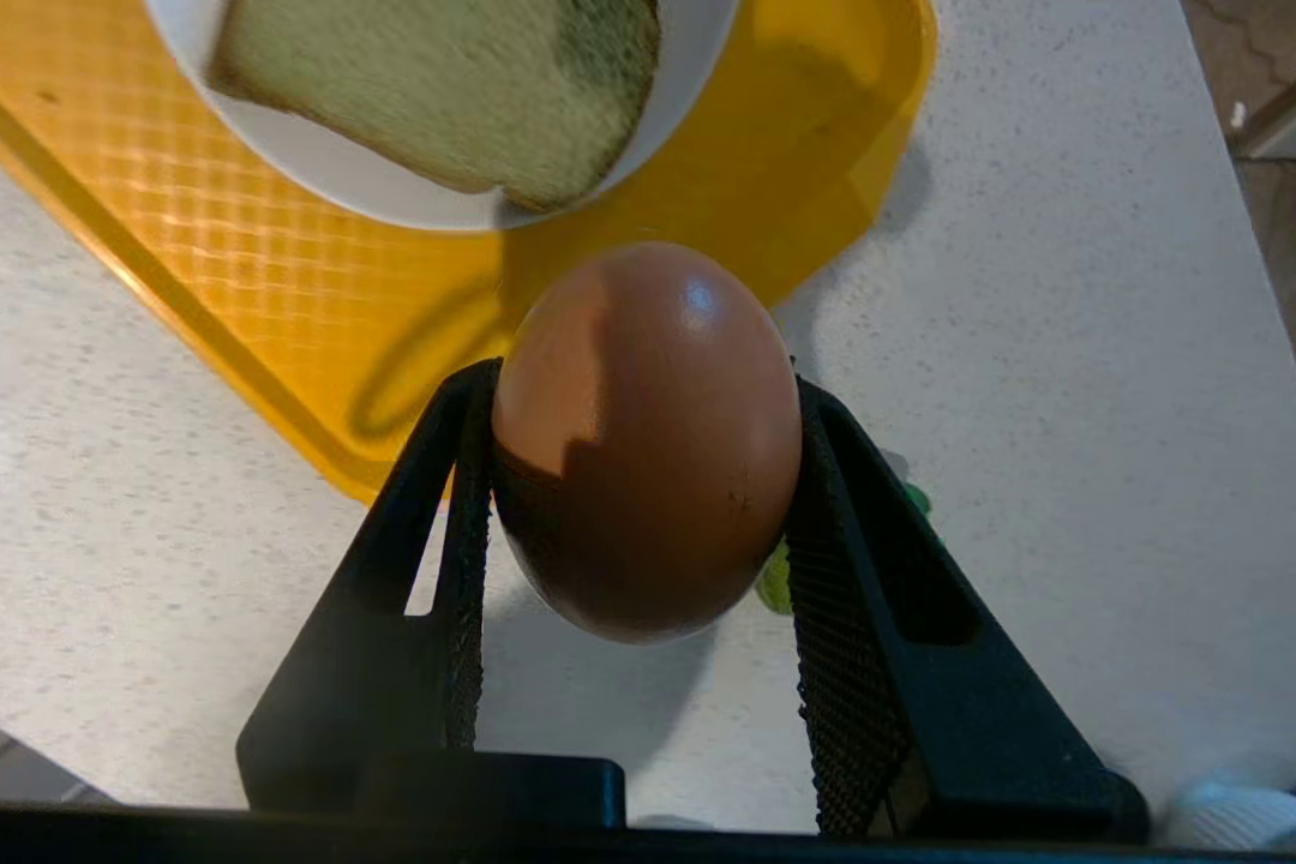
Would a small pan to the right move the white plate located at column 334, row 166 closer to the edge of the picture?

Yes

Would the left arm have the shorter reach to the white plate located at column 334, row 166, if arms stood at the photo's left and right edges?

Yes

